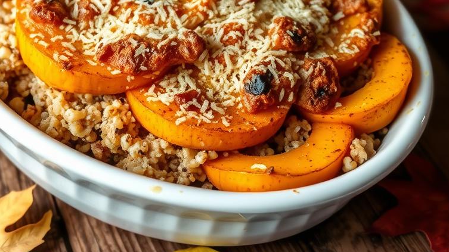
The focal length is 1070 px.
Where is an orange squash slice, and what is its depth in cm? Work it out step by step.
Location: (205, 131)
Opposite edges: (134, 115), (274, 133)
Size in the image = sqrt((274 - 134)**2 + (133 - 115)**2) = 141 px
Real size ~ 7.2 cm
Depth = focal length * real size / size in the image = 1070 * 7.2 / 141 = 54.6 cm
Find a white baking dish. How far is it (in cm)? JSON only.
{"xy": [117, 184], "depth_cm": 53.7}
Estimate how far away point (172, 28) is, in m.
0.572
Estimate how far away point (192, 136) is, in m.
0.545
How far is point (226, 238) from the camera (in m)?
0.572
